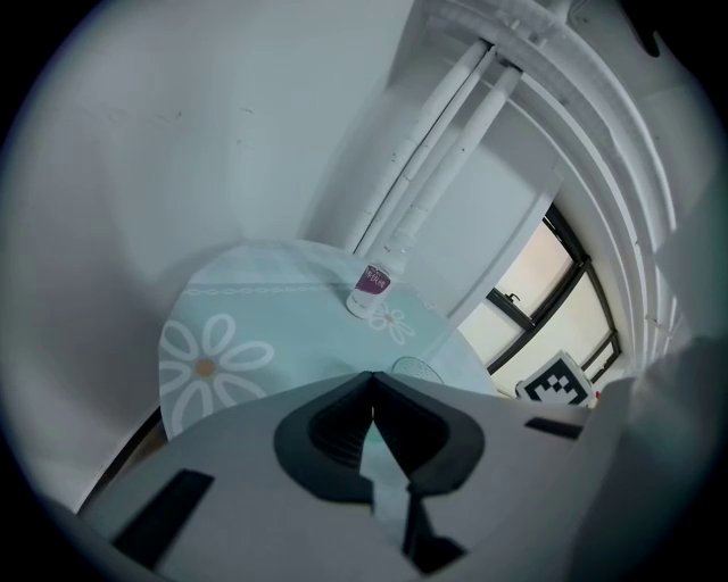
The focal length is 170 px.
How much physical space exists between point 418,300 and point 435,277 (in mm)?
372

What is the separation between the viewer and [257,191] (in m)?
0.43

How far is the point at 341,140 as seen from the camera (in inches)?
26.20

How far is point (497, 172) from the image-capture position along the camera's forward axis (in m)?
0.67

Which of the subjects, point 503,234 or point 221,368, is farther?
point 503,234

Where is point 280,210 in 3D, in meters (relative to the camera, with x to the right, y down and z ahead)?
(-0.337, -0.315, 0.598)

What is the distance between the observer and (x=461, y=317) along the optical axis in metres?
1.01

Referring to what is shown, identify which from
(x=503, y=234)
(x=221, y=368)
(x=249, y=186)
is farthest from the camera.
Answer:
(x=503, y=234)

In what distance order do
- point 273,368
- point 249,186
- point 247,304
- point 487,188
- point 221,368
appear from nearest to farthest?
1. point 221,368
2. point 273,368
3. point 247,304
4. point 249,186
5. point 487,188

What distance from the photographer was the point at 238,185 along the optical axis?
0.35 metres

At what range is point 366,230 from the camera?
71.2 cm

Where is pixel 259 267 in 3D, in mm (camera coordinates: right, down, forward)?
(-213, -47, 311)

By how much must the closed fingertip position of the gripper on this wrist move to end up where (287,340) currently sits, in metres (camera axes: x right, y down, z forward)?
(-0.119, 0.016, 0.114)

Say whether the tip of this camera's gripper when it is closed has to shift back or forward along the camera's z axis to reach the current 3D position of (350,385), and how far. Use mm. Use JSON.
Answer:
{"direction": "back", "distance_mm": 22}

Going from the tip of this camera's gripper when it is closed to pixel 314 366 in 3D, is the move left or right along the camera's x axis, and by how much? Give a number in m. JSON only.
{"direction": "left", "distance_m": 0.078}

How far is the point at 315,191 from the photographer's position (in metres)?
0.75

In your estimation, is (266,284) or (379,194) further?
(379,194)

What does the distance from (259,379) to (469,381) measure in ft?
1.51

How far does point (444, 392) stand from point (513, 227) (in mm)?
1128

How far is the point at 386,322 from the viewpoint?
0.40 metres

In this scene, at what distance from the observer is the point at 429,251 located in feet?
2.91

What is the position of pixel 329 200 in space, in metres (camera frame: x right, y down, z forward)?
(-0.193, -0.473, 0.826)

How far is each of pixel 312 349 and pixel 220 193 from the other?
17.28 inches

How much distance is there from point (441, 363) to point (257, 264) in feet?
1.55

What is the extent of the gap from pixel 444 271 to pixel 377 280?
744 mm

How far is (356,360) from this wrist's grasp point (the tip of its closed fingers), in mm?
165

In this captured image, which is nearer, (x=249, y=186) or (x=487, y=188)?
(x=249, y=186)
